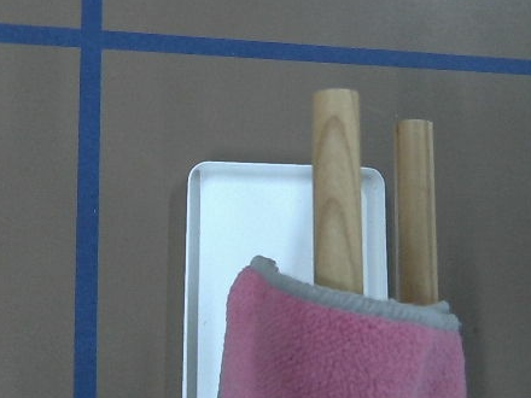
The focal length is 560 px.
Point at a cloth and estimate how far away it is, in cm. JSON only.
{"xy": [340, 380], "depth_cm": 14.8}
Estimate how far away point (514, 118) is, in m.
0.35
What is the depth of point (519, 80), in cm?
35.3
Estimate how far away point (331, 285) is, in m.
0.16
